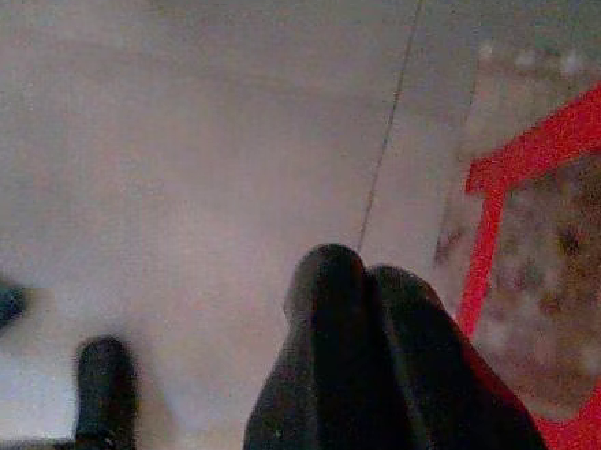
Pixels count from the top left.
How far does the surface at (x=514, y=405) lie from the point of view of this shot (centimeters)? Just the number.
6.5
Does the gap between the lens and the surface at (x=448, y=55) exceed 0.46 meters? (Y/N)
Y
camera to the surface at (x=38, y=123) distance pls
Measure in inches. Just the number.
26.8
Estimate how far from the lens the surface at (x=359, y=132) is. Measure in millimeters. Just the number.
638
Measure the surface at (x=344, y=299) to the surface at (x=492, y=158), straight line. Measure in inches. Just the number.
21.2
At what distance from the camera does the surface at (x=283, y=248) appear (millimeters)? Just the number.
634
